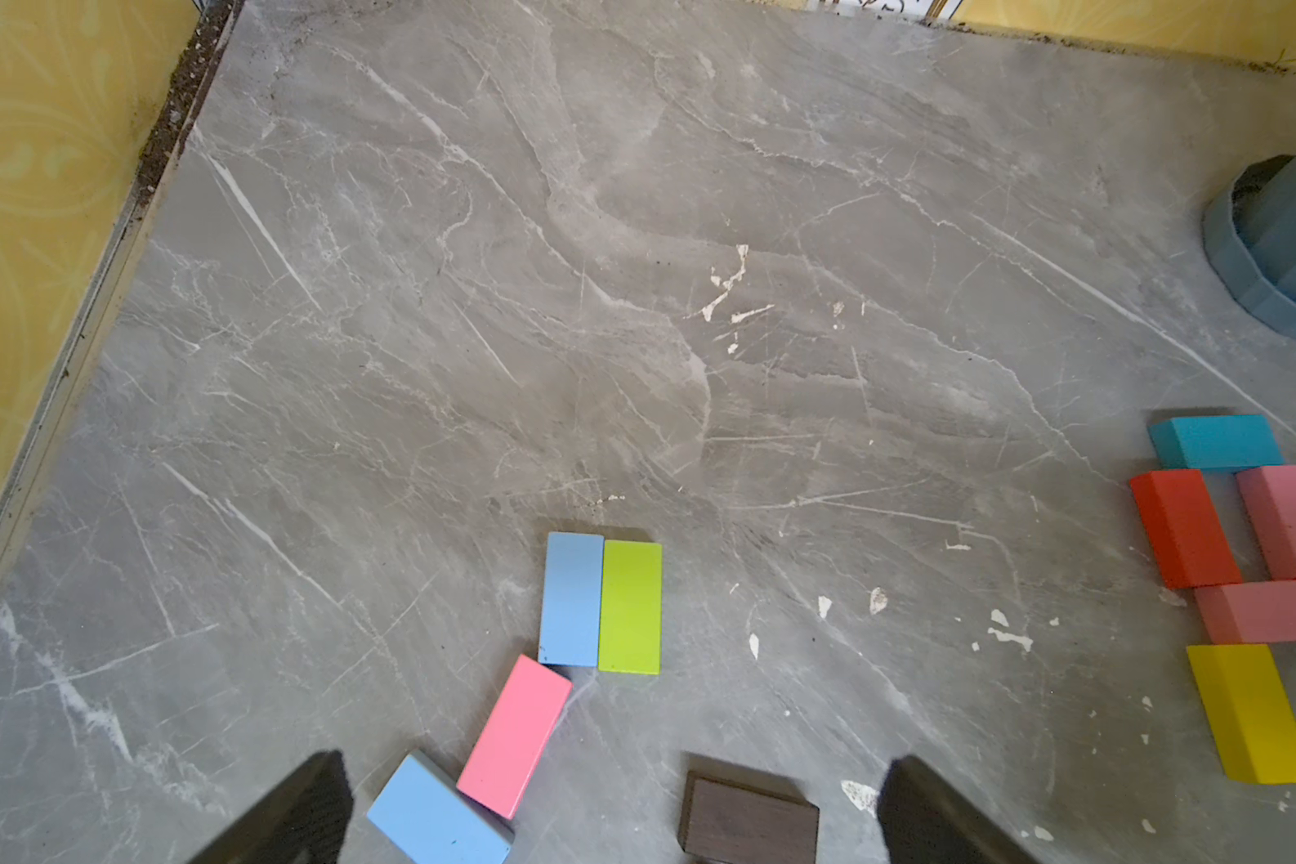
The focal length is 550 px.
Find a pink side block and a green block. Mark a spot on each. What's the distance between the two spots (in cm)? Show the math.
Pink side block: pixel (526, 713), depth ~ 25.5 cm
Green block: pixel (635, 560), depth ~ 27.9 cm
Gap across the image ~ 8.2 cm
Depth gap = 27.9 - 25.5 = 2.4 cm
Straight-line distance = sqrt(gap across the image**2 + depth gap**2) = sqrt(8.2**2 + 2.4**2) = 8.5 cm
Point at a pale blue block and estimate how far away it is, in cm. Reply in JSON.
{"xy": [444, 832], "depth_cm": 24.0}
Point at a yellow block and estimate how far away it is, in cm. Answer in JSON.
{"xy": [1240, 689], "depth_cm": 27.5}
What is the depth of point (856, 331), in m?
0.34
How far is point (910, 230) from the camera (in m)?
0.37
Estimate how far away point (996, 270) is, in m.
0.36
